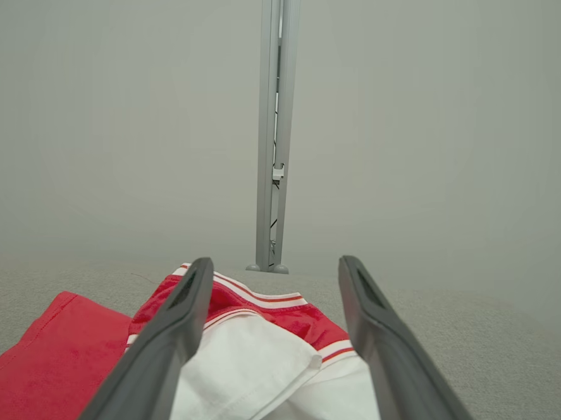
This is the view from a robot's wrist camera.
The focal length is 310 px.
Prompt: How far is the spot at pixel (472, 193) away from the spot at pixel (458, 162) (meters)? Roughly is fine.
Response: 0.08 meters

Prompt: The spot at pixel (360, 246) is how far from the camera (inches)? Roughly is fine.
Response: 31 inches

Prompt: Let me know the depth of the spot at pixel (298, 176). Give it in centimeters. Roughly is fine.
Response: 76 centimeters

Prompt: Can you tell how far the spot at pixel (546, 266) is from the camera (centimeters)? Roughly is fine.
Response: 75 centimeters

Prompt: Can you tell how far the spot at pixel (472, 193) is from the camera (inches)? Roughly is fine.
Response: 29 inches

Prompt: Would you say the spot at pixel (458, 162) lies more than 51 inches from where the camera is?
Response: no

